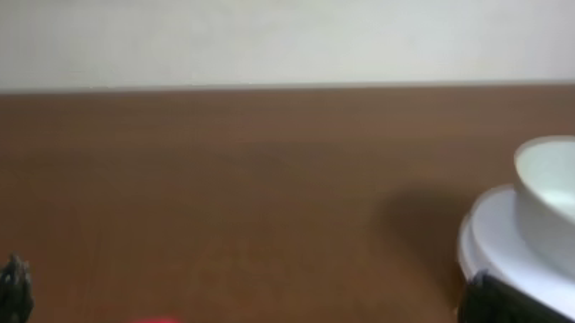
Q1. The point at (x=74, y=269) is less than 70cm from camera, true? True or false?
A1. true

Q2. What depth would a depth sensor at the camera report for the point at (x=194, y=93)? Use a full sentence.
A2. The point at (x=194, y=93) is at a depth of 60.8cm.

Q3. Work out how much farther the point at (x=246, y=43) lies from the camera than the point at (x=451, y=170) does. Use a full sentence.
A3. Along the depth axis, the point at (x=246, y=43) lies beyond the point at (x=451, y=170) by 11.6cm.

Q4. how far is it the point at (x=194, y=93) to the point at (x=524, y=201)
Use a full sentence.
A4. A straight line from the point at (x=194, y=93) to the point at (x=524, y=201) would be 42.1cm long.

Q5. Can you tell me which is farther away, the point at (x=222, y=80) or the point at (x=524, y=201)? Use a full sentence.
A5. In terms of distance to the camera, between the point at (x=222, y=80) and the point at (x=524, y=201) the larger belongs to the point at (x=222, y=80).

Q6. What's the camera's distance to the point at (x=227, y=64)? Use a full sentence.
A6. From the lens, the point at (x=227, y=64) is about 60.9cm away.

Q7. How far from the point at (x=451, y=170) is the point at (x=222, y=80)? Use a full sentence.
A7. Between the point at (x=222, y=80) and the point at (x=451, y=170), the distance is 31.3cm.

